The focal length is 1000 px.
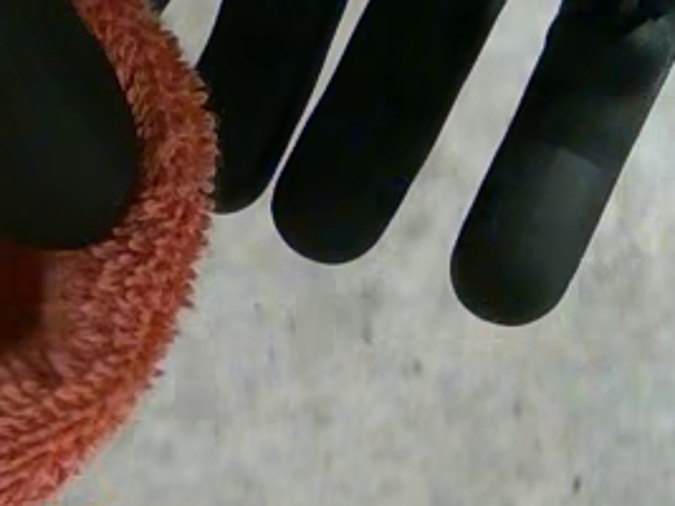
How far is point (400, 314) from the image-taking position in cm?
55.6

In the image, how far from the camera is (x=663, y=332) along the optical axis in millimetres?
549

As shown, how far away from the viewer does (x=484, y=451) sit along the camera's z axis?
0.533 meters

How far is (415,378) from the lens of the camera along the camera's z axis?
21.46 inches

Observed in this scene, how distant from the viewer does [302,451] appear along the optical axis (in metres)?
0.536

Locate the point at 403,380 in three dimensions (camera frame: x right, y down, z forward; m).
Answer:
(0.034, 0.069, 0.545)

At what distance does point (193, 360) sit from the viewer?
1.815 ft

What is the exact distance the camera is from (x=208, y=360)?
1.814 feet

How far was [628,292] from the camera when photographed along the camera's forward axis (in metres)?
0.556

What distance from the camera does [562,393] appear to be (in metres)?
0.540

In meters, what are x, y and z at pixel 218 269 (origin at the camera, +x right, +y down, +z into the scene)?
(-0.069, 0.009, 0.569)
